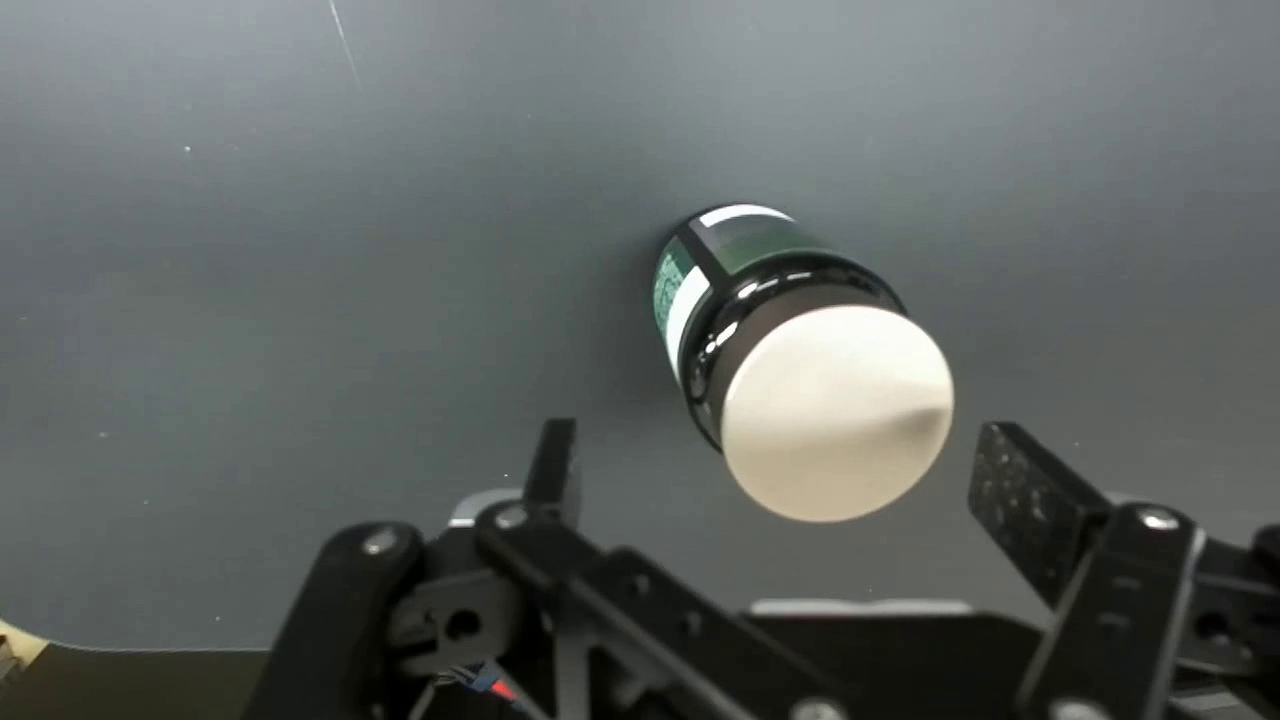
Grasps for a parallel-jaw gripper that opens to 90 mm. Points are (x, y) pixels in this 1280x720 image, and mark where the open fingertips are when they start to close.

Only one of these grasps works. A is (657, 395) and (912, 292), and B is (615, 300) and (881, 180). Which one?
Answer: A

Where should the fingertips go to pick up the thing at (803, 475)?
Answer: [[672, 453], [921, 279]]

